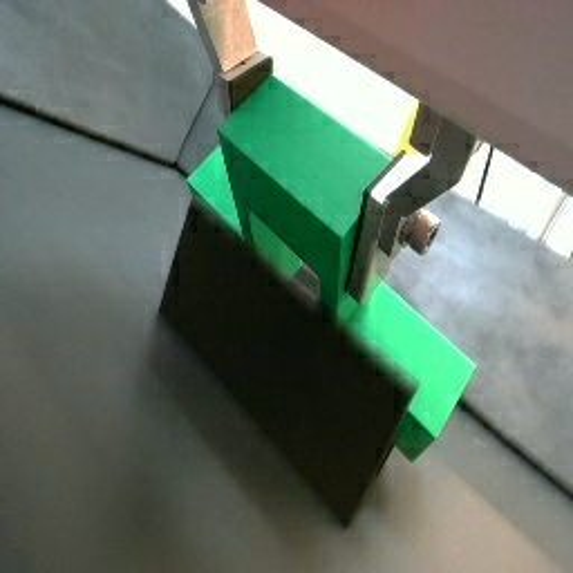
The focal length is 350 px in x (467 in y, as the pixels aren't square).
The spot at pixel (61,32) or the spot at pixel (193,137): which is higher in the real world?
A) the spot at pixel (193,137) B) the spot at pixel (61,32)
B
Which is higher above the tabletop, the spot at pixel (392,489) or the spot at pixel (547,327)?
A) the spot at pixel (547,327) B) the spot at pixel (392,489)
A
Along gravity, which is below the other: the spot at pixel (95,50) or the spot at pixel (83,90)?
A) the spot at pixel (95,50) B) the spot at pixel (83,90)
B
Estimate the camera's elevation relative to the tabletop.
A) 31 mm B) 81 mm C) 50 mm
B
